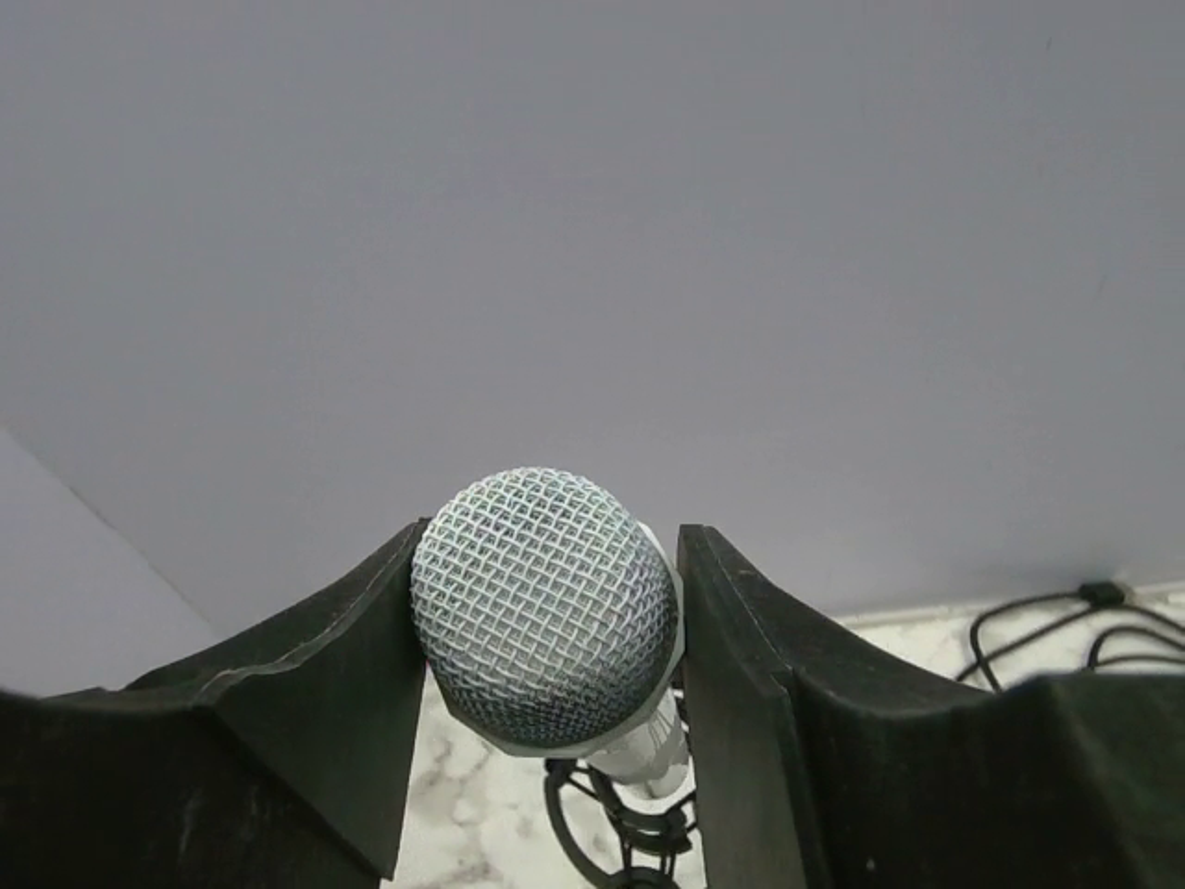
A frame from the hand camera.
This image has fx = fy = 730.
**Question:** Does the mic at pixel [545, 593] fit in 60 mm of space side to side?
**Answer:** yes

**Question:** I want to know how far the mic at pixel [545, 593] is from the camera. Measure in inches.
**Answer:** 4.7 in

